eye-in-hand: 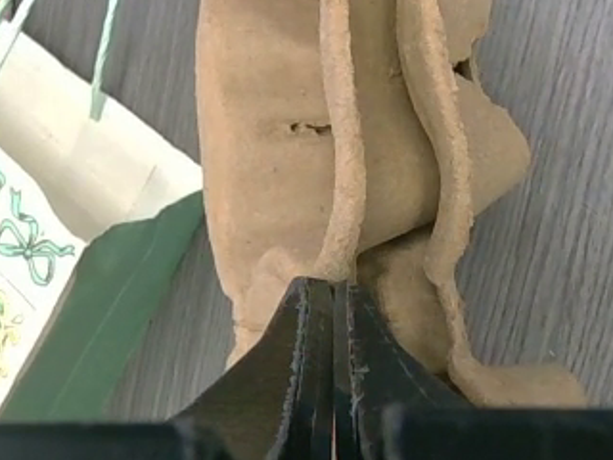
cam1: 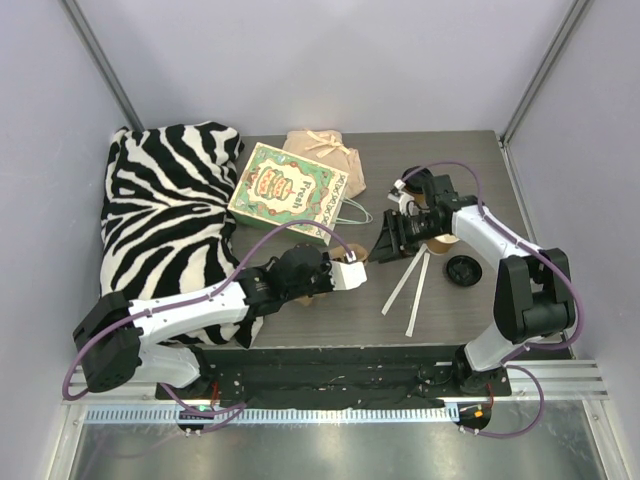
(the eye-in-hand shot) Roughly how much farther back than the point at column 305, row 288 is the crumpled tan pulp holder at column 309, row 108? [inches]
~2.9 inches
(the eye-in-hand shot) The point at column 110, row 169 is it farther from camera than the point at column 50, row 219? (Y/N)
Y
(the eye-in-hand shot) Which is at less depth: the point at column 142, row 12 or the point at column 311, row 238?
the point at column 311, row 238
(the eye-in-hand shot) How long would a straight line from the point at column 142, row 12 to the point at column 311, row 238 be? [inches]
~7.8 inches
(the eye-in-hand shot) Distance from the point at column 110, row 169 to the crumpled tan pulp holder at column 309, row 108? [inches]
~6.3 inches
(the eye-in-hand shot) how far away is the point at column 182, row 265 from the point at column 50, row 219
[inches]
~4.3 inches
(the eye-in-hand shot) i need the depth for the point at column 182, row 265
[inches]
~13.1 inches
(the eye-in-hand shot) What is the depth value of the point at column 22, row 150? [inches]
~14.2 inches
